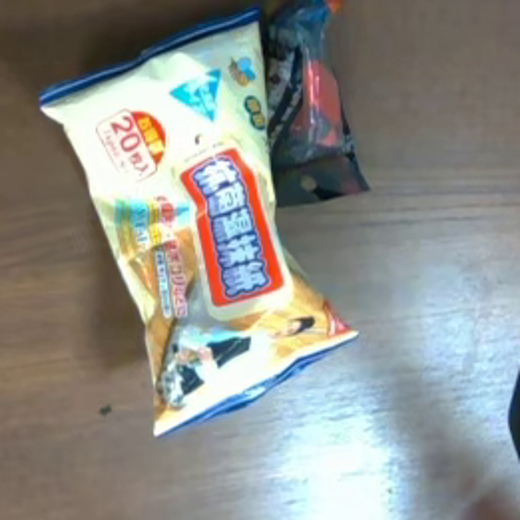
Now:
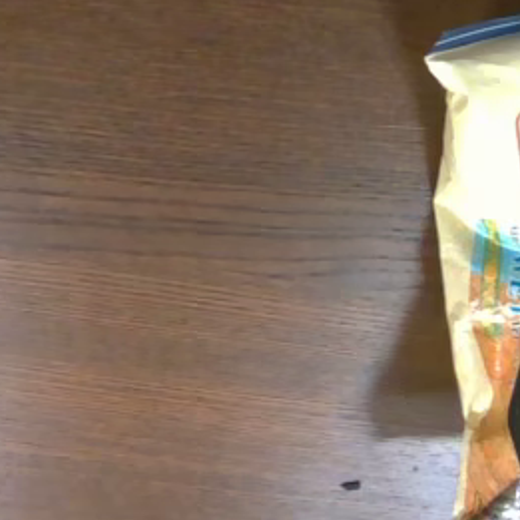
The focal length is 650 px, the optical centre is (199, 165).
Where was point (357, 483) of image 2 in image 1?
[109, 407]
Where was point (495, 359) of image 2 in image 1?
[146, 277]
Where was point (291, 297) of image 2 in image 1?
[24, 279]
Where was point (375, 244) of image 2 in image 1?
[65, 231]
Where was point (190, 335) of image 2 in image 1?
out of view
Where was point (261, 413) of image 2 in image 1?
[27, 370]
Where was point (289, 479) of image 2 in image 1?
[61, 418]
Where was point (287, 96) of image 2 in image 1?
out of view
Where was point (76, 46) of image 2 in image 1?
out of view
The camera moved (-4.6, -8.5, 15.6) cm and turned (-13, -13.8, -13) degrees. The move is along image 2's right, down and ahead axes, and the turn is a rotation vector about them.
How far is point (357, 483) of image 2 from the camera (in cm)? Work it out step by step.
Same point in image 1: (109, 407)
Lens distortion: small
Without the rotation = (109, 407) rotated by (13, 13.8, 13) degrees = (234, 241)
Parallax in y = 241 − 483 = -242 px
Pixels from centre = 241 − 165 = 76 px
Depth = (focal length × move down − pixels from centre × move ahead) / parallax = (650 × (-8.5) − 76 × 15.6) / (-242) = (-5525 − 1185.6) / (-242) = -6710.6 / (-242) = 27.7 cm
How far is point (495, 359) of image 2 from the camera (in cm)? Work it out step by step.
Same point in image 1: (146, 277)
Lens distortion: small
Without the rotation = (146, 277) rotated by (13, 13.8, 13) degrees = (295, 132)
Parallax in y = 132 − 359 = -227 px
Pixels from centre = 132 − 165 = -33 px
Depth = (focal length × move down − pixels from centre × move ahead) / parallax = (650 × (-8.5) − (-33) × 15.6) / (-227) = (-5525 − (-514.8)) / (-227) = -5010.2 / (-227) = 22.1 cm
